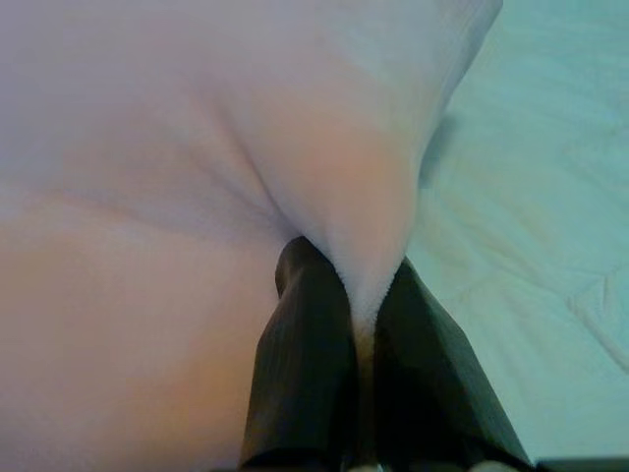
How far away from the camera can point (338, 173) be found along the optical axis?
3.16 inches

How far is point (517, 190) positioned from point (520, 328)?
0.102 meters

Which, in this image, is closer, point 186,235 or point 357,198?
point 357,198

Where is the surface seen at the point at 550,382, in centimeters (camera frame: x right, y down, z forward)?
(11.5, 7.0, 19.4)

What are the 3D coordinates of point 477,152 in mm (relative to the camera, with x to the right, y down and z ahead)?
(120, -61, 291)

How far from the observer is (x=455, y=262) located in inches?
9.29

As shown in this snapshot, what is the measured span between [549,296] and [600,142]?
0.151 metres

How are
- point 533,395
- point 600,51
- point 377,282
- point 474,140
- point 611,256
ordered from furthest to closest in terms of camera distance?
point 600,51 > point 474,140 > point 611,256 > point 533,395 > point 377,282

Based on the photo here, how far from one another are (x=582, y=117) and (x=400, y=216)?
32.1 centimetres

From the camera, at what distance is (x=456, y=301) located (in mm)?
221

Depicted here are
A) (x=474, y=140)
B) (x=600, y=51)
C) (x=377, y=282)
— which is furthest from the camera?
(x=600, y=51)

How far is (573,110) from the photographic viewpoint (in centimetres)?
31.8

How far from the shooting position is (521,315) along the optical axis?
0.705 feet

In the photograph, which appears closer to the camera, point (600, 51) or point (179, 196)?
point (179, 196)

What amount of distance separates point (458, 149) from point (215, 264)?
0.799 ft

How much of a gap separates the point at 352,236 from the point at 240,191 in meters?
0.038

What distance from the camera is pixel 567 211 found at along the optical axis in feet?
0.839

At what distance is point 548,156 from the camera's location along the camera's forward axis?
287mm

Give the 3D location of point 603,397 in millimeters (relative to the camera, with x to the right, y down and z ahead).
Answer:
(137, 75, 189)

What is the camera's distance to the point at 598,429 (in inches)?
7.13

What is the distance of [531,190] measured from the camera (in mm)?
268

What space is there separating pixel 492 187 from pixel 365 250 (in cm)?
23.4

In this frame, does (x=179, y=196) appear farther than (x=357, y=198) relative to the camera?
Yes
